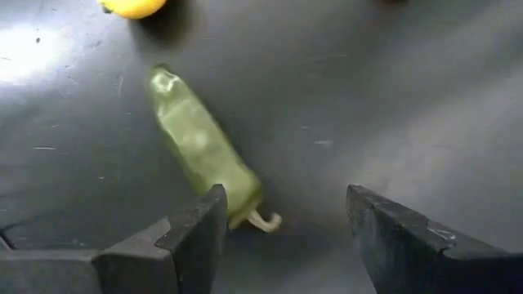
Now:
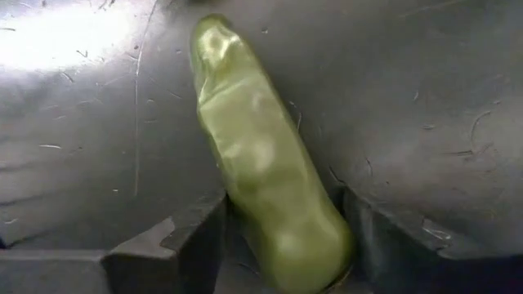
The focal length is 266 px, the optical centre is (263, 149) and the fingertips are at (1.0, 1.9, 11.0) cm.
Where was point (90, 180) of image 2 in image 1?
[79, 172]
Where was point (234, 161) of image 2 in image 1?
[186, 145]
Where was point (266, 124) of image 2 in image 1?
[201, 124]
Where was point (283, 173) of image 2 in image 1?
[214, 148]
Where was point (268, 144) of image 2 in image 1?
[203, 134]
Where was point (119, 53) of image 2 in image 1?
[103, 80]
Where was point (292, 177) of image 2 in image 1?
[219, 149]
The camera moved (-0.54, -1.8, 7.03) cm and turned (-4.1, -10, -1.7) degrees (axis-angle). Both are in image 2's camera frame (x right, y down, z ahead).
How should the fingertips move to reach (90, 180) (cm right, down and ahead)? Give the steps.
Same point in image 1: (79, 172)
Lens distortion: small
Without the rotation = (79, 172) rotated by (4.1, 10, 1.7) degrees = (141, 147)
Disparity in x = 141 - 90 = 51 px
Pixels from centre = 141 - 263 = -122 px
Depth = (focal length × move right - pixels from centre × move ahead) / disparity = (266 × (-0.54) - (-122) × 7.03) / 51 = (-143.64 - (-857.66)) / 51 = 714.02 / 51 = 14.0 cm
Right of the camera ≈ -9.3 cm
Down from the camera ≈ 1.6 cm
From the fingertips = (right, down, depth) - fingertips = (-9.3, 1.6, 14.0) - (1.0, 1.9, 11.0) = (-10.3, -0.3, 3.0) cm
Between the fingers? no
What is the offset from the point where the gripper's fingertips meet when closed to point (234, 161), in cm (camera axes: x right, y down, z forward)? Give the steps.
Same point in image 1: (186, 145)
Lens distortion: small
Without the rotation = (186, 145) rotated by (4.1, 10, 1.7) degrees = (235, 125)
Disparity in y = 125 - 161 = -36 px
Pixels from centre = 125 - 149 = -24 px
Depth = (focal length × move down - pixels from centre × move ahead) / disparity = (266 × (-1.8) - (-24) × 7.03) / (-36) = (-478.8 - (-168.72)) / (-36) = -310.08 / (-36) = 8.6 cm
Right of the camera = (x - centre x) × depth / focal length = (234 - 263) × 8.6 / 266 = -0.9 cm
Down from the camera = (y - centre y) × depth / focal length = (161 - 149) × 8.6 / 266 = 0.4 cm
From the fingertips = (right, down, depth) - fingertips = (-0.9, 0.4, 8.6) - (1.0, 1.9, 11.0) = (-1.9, -1.5, -2.4) cm
Between the fingers? no
